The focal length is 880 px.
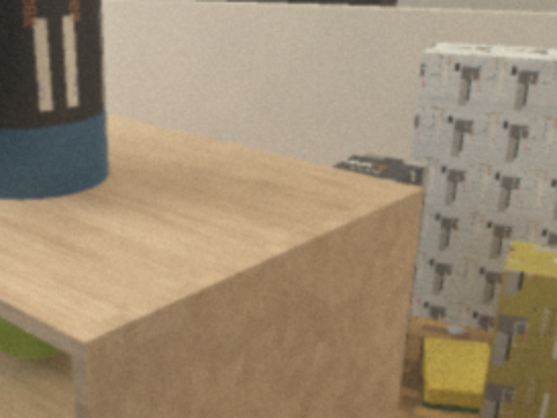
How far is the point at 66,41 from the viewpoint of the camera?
1.493 feet

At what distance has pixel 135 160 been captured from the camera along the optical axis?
546 millimetres

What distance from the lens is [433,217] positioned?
0.975 metres

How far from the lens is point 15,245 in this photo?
41.1 cm

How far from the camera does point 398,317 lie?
0.523 metres
